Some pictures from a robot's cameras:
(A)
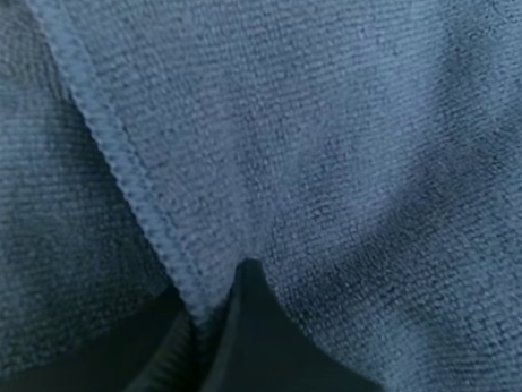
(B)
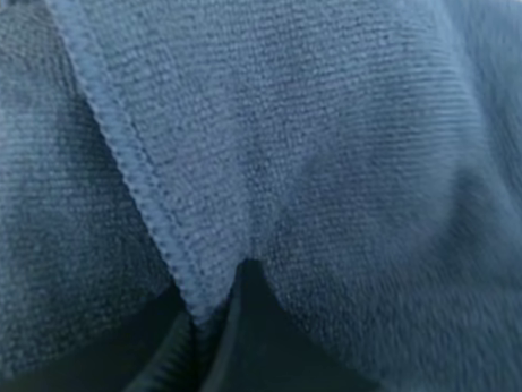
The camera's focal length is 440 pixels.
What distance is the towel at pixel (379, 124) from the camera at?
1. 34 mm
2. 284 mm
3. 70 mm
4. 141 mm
4.
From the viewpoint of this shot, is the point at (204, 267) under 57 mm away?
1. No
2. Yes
1.
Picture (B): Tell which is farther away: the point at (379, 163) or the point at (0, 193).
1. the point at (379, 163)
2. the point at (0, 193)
1.
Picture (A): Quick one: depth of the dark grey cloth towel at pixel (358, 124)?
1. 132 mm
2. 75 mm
1.
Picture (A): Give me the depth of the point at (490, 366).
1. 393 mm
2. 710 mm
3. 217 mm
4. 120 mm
4.
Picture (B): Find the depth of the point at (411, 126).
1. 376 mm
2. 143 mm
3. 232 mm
2.
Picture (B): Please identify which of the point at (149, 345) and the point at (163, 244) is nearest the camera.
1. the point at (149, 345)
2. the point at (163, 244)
1.
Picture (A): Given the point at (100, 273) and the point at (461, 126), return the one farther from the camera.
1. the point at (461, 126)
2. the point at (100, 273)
1.
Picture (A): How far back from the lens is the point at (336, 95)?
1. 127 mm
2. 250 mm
1.
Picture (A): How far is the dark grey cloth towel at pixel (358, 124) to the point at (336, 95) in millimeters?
12 mm
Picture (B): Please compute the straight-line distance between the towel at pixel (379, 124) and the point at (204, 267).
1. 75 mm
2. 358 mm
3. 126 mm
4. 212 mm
1.
